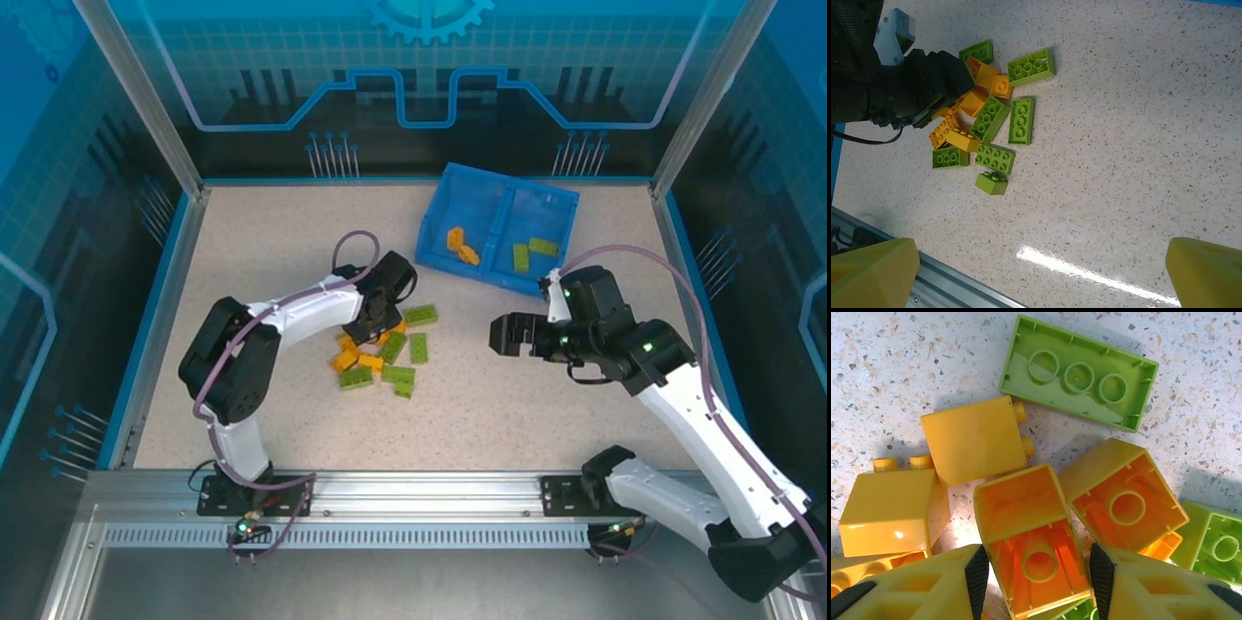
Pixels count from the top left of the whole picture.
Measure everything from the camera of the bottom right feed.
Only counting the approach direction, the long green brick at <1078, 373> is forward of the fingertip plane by 50 mm.
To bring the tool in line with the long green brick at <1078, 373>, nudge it right.
